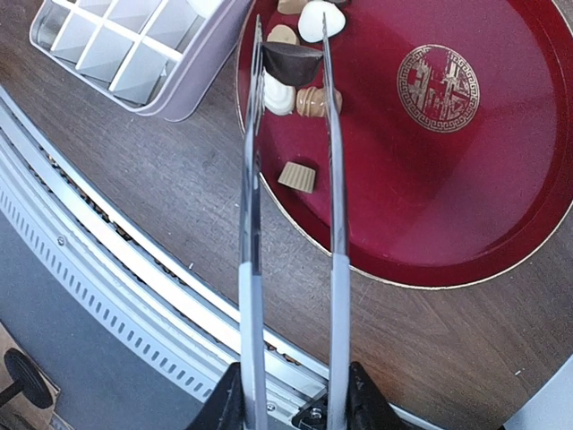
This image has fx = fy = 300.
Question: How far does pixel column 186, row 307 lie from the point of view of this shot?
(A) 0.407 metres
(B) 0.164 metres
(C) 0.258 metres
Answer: (C)

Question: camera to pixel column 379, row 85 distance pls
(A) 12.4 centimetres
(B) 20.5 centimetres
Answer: (B)

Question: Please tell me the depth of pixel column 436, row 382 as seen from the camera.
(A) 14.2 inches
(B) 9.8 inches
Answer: (B)

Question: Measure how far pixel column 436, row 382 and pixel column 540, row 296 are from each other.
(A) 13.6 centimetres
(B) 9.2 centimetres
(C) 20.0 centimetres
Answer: (A)

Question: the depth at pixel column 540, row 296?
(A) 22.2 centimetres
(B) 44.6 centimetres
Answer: (A)

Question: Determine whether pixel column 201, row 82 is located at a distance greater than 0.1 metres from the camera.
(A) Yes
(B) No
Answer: (A)

